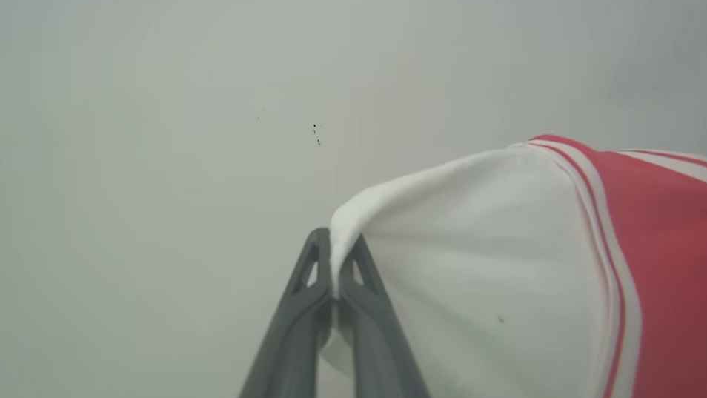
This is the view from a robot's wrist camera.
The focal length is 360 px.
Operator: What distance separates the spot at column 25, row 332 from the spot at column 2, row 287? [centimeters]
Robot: approx. 6.1 centimeters
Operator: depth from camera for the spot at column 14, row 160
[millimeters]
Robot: approx. 393 millimeters
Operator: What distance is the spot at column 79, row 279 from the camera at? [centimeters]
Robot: approx. 41.0 centimeters
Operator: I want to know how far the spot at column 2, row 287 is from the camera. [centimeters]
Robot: approx. 41.6 centimeters
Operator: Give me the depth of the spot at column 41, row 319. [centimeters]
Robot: approx. 41.6 centimeters
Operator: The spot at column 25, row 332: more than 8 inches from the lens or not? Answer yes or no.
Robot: yes
